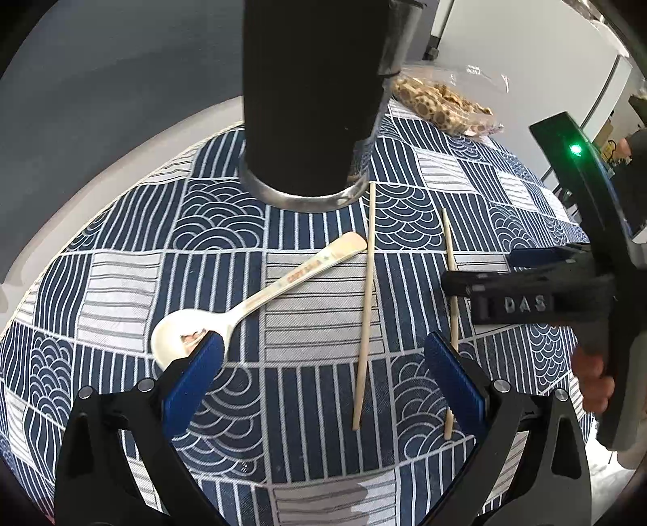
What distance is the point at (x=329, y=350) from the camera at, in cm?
~13.9 cm
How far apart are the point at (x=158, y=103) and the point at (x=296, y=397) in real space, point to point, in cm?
~28.9 cm
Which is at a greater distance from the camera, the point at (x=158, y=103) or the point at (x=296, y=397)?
The point at (x=158, y=103)
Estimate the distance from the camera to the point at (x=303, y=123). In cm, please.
~12.6 cm
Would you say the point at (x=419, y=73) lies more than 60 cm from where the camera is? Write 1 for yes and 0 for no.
0
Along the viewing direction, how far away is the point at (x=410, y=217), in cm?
~20.0 cm
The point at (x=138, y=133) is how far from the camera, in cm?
~18.2 cm
